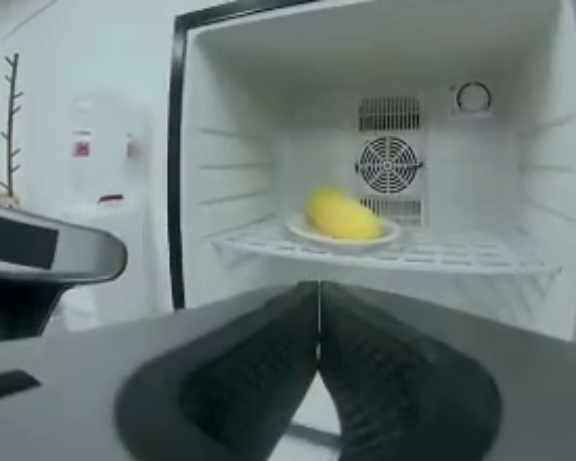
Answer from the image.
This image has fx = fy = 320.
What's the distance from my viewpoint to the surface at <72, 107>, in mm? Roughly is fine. 1117 millimetres
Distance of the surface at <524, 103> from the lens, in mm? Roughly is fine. 273 millimetres
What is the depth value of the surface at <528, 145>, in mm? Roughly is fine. 282 millimetres
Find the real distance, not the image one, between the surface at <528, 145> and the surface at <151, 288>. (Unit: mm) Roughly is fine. 1482 millimetres
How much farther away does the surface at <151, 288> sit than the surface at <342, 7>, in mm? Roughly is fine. 1218 millimetres
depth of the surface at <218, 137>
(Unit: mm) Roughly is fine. 357 millimetres
